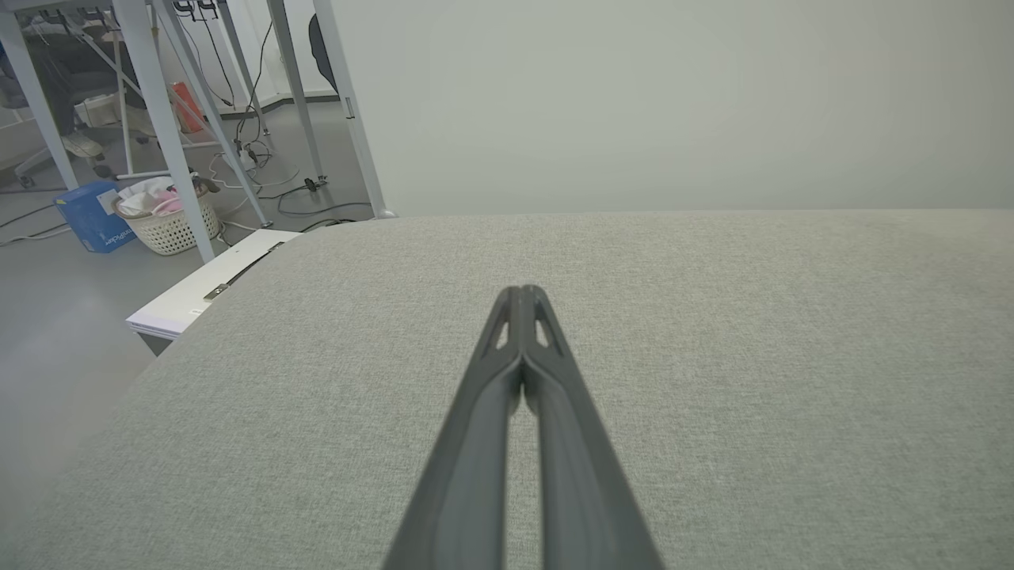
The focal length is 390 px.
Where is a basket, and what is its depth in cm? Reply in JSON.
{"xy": [163, 232], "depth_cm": 119.7}
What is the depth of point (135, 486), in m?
0.224
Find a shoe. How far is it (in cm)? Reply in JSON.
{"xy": [82, 147], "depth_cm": 194.6}
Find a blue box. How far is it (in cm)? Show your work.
Location: (104, 232)
Endpoints: (82, 186), (108, 252)
Size in the image = √((108 - 82)² + (252 - 186)²) = 71 px
True size ≈ 24.1 cm
Distance = focal length × true size / size in the image = 390 × 24.1 / 71 = 132.4 cm
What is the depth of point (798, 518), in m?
0.188
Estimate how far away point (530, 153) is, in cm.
66.7
